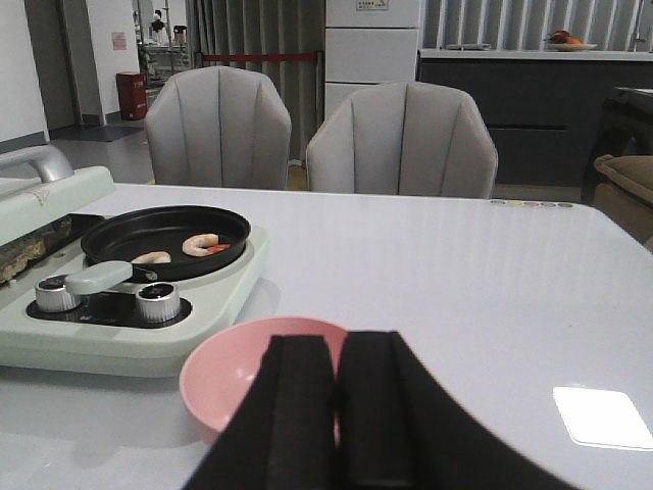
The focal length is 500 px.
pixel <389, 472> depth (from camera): 74 mm
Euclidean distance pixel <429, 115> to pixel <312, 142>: 310 mm
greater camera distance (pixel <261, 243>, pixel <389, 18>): pixel <389, 18>
